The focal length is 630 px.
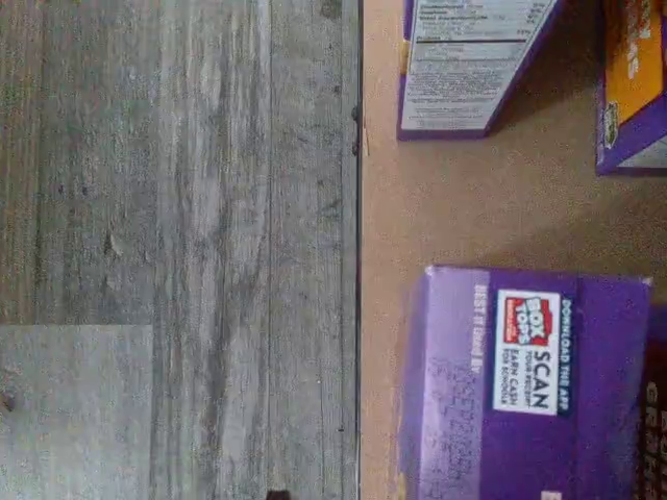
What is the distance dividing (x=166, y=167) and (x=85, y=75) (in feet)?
0.28

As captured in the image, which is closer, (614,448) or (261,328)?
(614,448)

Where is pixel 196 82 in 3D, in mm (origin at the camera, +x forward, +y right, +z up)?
(421, -97, 119)

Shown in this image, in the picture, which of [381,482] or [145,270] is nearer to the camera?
[381,482]

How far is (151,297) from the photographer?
0.41m

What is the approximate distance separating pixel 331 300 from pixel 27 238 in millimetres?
207

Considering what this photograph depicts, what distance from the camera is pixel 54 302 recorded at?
0.41 m

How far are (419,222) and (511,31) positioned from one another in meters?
0.14

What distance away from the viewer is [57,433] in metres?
0.41

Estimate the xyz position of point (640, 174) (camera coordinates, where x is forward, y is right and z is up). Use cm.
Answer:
(32.3, 15.2, 4.4)

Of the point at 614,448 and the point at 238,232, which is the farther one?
the point at 238,232

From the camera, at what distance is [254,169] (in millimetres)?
415

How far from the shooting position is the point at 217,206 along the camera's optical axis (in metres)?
0.41

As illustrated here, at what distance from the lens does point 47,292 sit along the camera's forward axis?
1.366 feet

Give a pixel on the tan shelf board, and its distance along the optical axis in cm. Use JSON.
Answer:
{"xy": [459, 225], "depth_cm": 33.4}

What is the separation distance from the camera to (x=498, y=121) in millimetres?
335

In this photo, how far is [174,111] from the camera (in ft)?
1.38

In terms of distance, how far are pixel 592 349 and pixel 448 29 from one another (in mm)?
120

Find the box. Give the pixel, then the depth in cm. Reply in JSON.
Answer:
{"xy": [521, 400], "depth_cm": 12.8}
